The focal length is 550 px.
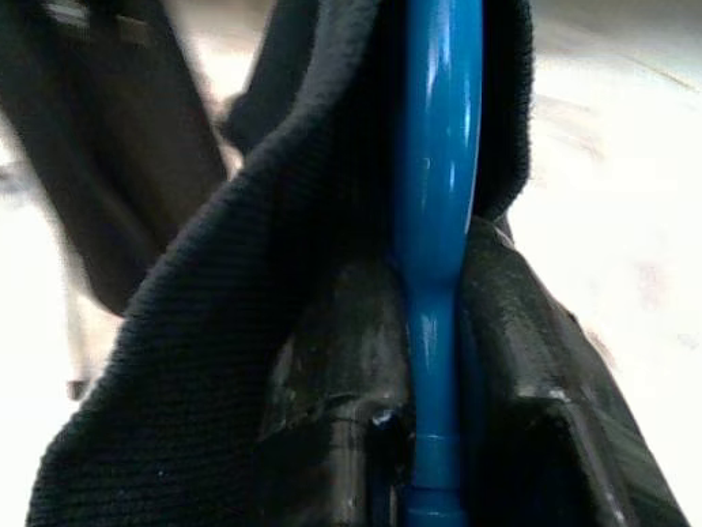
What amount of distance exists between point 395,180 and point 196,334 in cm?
3.2

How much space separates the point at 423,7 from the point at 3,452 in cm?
94.3

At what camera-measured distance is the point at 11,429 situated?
2.644 feet

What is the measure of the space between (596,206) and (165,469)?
1068 millimetres

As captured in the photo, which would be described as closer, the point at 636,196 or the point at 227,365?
the point at 227,365

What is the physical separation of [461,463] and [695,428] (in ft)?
2.922

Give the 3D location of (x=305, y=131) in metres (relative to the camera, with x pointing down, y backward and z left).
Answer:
(-0.016, -0.067, 0.006)

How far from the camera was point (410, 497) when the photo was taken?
0.212ft

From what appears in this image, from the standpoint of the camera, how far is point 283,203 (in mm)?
70

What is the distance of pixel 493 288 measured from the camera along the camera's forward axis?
0.066m

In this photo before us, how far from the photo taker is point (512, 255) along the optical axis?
7.2 centimetres

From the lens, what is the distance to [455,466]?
0.065 meters

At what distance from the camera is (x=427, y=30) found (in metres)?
0.065

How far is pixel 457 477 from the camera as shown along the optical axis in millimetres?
64

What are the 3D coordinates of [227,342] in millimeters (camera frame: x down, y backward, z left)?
(10, -72, 16)

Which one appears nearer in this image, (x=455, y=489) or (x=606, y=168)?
(x=455, y=489)

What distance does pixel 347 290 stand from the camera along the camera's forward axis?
65mm

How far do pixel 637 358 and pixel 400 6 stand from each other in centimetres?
90.8

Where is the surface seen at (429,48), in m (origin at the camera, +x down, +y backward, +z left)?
(-0.025, -0.065, -0.009)

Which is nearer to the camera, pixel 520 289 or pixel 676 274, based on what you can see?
pixel 520 289

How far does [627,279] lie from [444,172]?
972mm
